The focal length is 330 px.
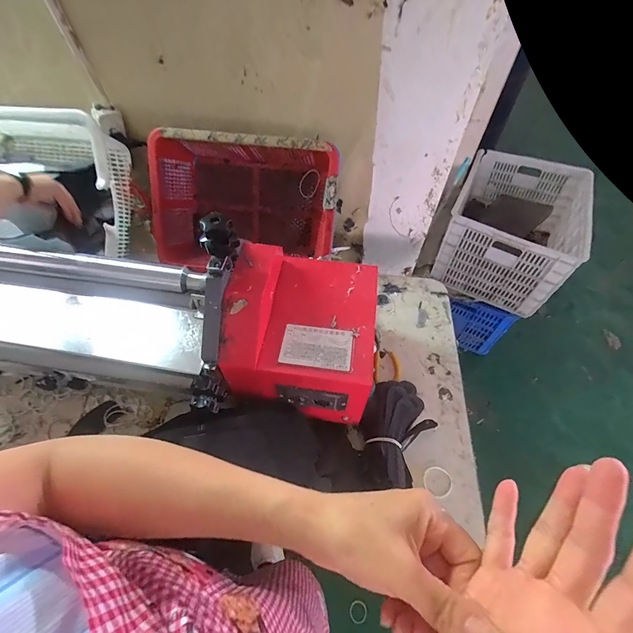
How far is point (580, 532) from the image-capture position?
17.6 centimetres

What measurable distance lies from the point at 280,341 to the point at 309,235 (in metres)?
0.46

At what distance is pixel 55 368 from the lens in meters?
0.48

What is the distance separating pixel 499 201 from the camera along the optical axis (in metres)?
1.51

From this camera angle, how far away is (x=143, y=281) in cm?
49.2

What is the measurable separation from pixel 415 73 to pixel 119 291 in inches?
25.86

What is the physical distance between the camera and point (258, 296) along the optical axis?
0.44m

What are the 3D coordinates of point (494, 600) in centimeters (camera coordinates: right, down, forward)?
(9.7, 15.5, 18.1)

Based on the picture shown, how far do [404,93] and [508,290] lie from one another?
2.800 feet

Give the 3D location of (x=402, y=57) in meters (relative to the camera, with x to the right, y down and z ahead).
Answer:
(0.160, -0.480, 0.616)

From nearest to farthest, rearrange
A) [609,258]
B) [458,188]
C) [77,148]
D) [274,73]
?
[274,73], [77,148], [458,188], [609,258]

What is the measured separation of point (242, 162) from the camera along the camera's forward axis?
791 millimetres

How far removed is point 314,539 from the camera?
0.20 m

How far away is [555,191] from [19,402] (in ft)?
6.13

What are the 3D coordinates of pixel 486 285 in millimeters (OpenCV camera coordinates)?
(644, -119, 1259)

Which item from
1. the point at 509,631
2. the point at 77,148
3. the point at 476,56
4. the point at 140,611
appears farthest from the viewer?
the point at 77,148

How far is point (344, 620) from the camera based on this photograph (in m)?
0.99

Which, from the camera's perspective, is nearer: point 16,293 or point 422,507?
point 422,507

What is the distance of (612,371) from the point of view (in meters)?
1.52

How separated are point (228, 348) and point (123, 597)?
26.5 centimetres

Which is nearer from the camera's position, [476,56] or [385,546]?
[385,546]

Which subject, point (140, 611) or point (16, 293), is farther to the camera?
point (16, 293)

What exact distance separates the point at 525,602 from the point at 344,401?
1.026 ft
